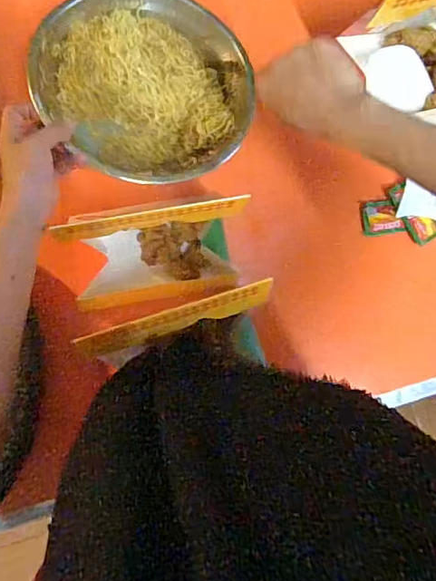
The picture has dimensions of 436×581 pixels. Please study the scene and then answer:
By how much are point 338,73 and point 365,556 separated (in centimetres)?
33.5

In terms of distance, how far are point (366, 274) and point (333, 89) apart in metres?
0.30

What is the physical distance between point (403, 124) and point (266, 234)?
232 millimetres

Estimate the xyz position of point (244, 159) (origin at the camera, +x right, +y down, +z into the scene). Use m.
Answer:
(0.029, -0.147, 0.549)

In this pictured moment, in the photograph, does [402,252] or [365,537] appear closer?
[365,537]

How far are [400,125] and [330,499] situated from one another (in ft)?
0.89

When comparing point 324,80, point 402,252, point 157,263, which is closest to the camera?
point 324,80

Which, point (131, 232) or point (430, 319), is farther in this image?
point (430, 319)

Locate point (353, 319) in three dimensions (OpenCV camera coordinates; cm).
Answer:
(15.6, 2.4, 65.4)

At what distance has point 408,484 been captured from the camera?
1.315ft

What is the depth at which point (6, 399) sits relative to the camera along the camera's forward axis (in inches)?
15.68

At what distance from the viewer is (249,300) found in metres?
0.45

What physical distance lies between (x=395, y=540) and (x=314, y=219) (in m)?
0.33

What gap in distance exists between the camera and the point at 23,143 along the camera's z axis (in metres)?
0.41

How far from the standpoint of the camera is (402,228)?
0.62m

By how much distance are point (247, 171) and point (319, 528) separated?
1.067ft

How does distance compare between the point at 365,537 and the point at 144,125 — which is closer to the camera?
the point at 365,537

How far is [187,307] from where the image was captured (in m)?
0.44

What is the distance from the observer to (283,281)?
2.025 feet

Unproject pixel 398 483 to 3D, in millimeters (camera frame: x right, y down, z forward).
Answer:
(117, 121, 402)

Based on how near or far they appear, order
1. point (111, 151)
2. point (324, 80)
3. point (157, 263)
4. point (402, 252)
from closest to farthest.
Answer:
point (324, 80), point (111, 151), point (157, 263), point (402, 252)

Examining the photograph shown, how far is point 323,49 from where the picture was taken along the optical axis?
38.8cm

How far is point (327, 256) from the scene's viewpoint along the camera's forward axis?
2.105 ft
